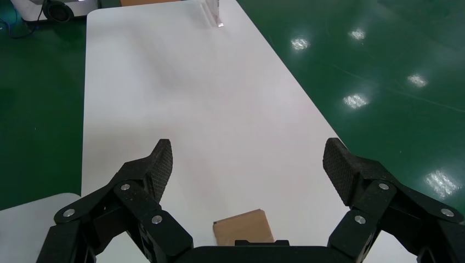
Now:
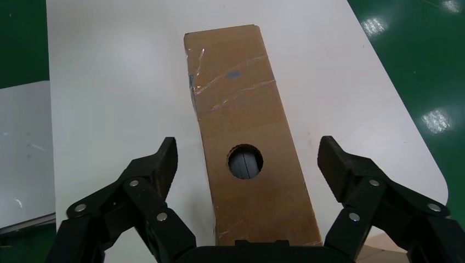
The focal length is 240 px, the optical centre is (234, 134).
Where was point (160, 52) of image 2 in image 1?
[175, 178]
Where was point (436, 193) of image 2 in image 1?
out of view
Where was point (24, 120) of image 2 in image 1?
[39, 238]
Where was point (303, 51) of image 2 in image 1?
[296, 168]
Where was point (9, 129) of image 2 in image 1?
[23, 249]
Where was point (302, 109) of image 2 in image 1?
[303, 222]
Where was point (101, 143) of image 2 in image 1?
out of view
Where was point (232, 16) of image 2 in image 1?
[234, 141]
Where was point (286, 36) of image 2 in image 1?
[280, 156]
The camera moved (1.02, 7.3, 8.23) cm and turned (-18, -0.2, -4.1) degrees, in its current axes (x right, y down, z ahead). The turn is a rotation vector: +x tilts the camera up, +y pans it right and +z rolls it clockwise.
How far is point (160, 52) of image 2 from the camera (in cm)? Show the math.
Match in image 1: (175, 178)
Lens distortion: small
Without the rotation = (175, 178) rotated by (18, 0.2, 4.1) degrees = (176, 98)
Shift in y = 98 - 52 = 46 px
Pixels from centre = 98 - 134 = -36 px
Depth = (focal length * move down - pixels from centre * move ahead) / shift = (240 * 7.3 - (-36) * 8.23) / 46 = (1752 - (-296.28)) / 46 = 2048.28 / 46 = 44.5 cm
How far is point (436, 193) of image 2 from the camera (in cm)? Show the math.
Match in image 1: out of view, so can't triangulate
Depth by eye ≈ 37.0 cm
